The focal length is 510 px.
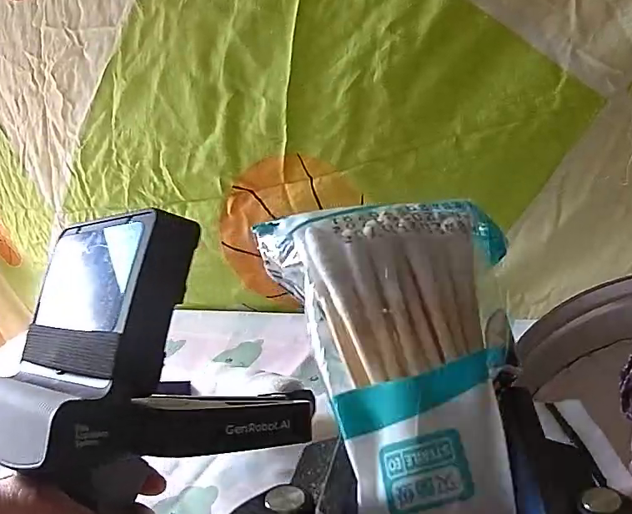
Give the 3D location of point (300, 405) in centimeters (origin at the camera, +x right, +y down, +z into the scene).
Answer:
(-0.9, 6.8, 22.9)

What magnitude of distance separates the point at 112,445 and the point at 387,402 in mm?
121

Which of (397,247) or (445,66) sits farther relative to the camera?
(445,66)

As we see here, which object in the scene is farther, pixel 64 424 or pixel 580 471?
pixel 64 424

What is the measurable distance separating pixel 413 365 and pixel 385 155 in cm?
28.0

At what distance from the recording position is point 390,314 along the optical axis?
100 millimetres

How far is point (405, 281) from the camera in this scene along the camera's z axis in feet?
0.34

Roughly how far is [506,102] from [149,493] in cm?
30.1

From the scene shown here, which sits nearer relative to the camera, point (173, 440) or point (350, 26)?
point (173, 440)

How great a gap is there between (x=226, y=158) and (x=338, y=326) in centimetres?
33.3

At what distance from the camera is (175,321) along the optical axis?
53.6 cm

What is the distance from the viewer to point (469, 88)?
312 millimetres

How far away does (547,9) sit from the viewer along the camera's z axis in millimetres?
270

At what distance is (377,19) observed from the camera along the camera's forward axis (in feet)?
1.04

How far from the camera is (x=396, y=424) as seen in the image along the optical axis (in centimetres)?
8.9

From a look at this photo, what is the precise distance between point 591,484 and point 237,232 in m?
0.39

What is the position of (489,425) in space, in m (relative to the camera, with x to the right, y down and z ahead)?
(0.032, 0.032, 0.089)

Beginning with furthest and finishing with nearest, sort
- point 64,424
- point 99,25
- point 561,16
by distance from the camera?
point 99,25 → point 561,16 → point 64,424

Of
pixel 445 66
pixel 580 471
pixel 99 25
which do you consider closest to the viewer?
pixel 580 471

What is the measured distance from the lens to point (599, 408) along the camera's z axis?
243 mm

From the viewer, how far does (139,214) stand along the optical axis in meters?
0.21

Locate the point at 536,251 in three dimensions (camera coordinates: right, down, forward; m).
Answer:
(0.164, -0.005, 0.359)

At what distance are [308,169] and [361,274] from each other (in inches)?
11.45
